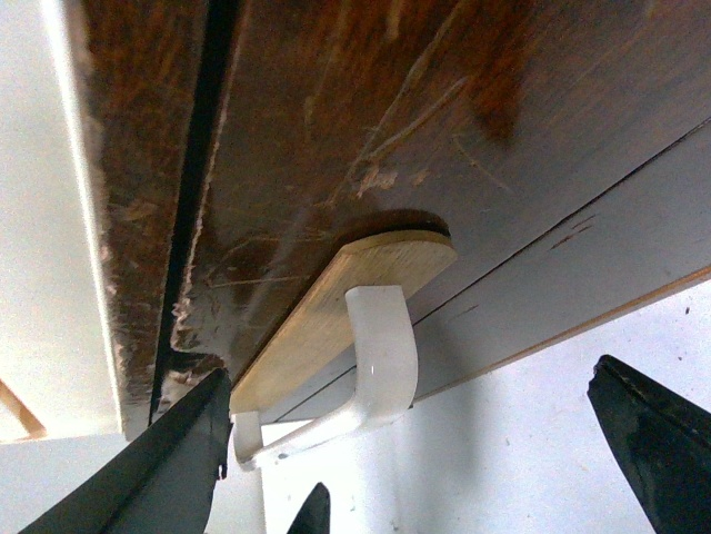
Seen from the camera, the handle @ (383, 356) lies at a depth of 93 mm.
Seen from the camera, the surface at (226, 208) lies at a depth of 70 mm.
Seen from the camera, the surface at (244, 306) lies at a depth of 106 mm.
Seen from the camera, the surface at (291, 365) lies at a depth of 160 mm.
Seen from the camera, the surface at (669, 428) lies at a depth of 79 mm.
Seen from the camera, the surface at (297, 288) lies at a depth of 102 mm.
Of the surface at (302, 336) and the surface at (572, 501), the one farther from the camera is the surface at (572, 501).
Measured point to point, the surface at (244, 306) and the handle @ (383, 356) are 36 mm apart.
